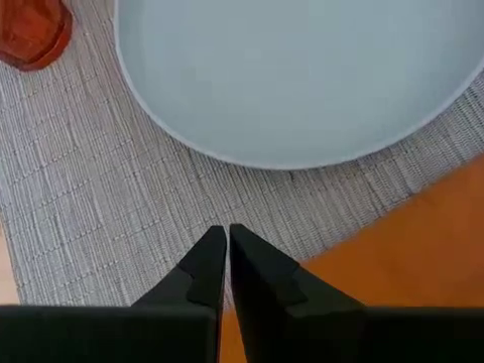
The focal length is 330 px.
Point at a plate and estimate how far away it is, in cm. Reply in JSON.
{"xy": [288, 85], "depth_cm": 18.8}
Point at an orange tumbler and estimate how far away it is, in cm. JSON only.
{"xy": [19, 29], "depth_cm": 20.7}
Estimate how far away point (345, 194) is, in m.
0.17
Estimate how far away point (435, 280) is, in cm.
14.3
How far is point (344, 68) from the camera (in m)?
0.18
